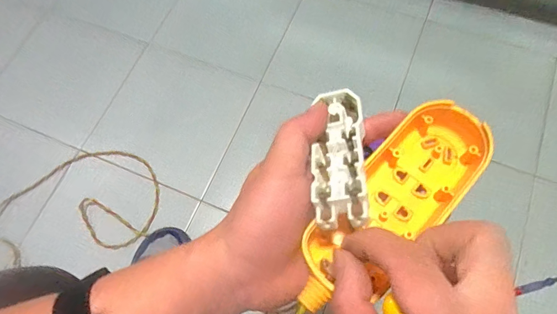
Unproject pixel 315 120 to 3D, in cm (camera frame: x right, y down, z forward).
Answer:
(2.3, -2.3, 22.9)

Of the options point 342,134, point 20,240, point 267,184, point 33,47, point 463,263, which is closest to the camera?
point 463,263

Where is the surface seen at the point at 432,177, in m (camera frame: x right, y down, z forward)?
(0.109, 0.014, 0.255)

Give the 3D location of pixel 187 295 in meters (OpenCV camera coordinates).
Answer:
(-0.052, 0.079, 0.205)

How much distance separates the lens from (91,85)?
1107mm

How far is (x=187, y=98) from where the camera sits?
3.336 ft

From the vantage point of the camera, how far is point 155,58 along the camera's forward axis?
37.12 inches

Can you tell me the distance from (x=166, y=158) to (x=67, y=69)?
0.38 m

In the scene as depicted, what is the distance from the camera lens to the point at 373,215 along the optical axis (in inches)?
9.72

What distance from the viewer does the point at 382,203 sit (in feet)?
0.81

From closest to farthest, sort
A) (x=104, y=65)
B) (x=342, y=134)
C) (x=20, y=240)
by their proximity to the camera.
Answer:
(x=342, y=134) → (x=20, y=240) → (x=104, y=65)

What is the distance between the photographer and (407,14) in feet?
3.24

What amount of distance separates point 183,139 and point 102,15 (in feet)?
1.53

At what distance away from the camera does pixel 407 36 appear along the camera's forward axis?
3.286 feet

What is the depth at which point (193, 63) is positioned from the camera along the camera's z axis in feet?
3.26

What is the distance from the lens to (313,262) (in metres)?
0.22

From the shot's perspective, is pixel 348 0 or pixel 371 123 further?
pixel 348 0

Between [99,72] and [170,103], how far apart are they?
0.29m

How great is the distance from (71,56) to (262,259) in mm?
1087

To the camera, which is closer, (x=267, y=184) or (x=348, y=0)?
(x=267, y=184)

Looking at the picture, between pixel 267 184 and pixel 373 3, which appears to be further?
pixel 373 3

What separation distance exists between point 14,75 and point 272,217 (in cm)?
102.3
